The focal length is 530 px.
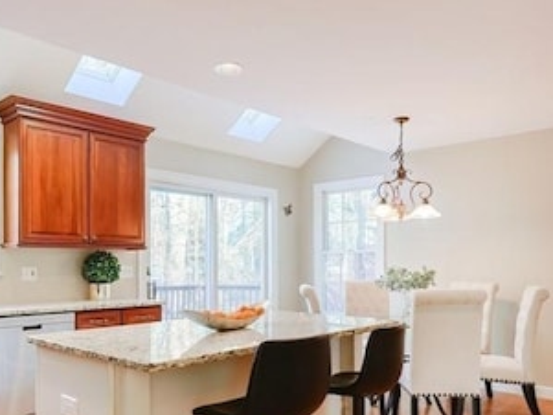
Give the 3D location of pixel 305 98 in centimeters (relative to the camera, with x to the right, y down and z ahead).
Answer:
(21, -77, 401)

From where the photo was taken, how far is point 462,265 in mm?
5285

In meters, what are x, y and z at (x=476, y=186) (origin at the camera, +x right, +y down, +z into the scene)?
(1.94, -0.18, 5.28)

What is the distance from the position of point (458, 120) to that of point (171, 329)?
10.5 ft

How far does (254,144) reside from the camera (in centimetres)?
616

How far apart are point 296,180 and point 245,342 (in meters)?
4.99

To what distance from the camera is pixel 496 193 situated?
514cm

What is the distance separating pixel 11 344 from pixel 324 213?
420 cm

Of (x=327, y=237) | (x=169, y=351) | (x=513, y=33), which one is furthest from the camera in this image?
(x=327, y=237)

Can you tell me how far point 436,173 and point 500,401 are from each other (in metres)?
2.30

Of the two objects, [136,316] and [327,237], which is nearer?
[136,316]

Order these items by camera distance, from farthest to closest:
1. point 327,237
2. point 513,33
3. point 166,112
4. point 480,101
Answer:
point 327,237 → point 166,112 → point 480,101 → point 513,33

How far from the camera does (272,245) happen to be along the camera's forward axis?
257 inches

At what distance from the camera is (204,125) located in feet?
18.2

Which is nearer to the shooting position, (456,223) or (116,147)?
(116,147)

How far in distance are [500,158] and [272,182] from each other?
2597 millimetres

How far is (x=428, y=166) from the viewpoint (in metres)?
5.64

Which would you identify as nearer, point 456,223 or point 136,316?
point 136,316

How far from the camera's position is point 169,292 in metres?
5.45

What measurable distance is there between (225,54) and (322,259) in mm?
3955

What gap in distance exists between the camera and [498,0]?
2575mm

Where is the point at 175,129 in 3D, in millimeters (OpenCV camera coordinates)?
(-1001, -743, 5386)

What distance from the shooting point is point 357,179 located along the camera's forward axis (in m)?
6.46
